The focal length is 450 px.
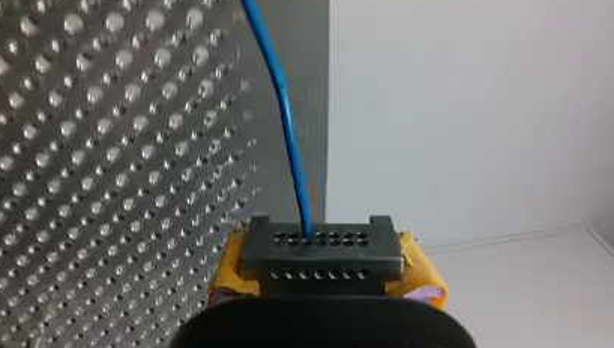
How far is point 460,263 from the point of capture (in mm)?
1289

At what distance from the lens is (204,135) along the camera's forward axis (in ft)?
0.916

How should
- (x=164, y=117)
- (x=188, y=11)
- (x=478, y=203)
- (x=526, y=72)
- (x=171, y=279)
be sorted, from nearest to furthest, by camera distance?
(x=188, y=11), (x=164, y=117), (x=171, y=279), (x=526, y=72), (x=478, y=203)

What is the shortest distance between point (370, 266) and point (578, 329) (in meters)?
1.242

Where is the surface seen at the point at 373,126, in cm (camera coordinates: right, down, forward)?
(16.1, -11.5, 109.8)

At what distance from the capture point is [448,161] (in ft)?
3.916

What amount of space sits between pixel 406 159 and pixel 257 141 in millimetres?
929

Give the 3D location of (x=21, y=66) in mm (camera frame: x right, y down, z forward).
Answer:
(-149, -56, 240)

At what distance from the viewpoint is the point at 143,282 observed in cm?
34.2

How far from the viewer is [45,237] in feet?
0.999

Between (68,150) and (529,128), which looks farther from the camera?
(529,128)

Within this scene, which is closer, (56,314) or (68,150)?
(68,150)

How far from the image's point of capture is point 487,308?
115.8cm

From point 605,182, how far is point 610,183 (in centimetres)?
1.9

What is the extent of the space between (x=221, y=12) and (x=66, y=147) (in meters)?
0.123

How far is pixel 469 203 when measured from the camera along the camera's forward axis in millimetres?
1289

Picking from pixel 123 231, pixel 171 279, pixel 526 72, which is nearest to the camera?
pixel 123 231

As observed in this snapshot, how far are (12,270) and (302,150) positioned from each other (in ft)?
0.723

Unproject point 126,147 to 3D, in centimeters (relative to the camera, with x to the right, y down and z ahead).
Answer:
(-10.9, -1.6, 27.6)

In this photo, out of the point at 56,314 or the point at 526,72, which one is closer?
the point at 56,314

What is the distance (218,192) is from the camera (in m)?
0.306

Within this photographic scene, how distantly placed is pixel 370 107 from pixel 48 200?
856 mm

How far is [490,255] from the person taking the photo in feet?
4.313
